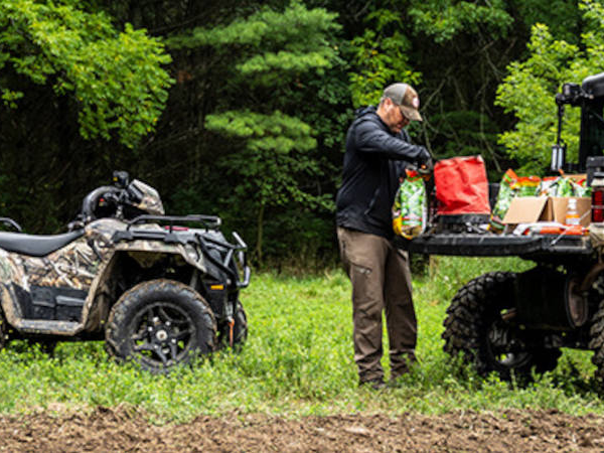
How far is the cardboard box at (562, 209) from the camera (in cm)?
690.6
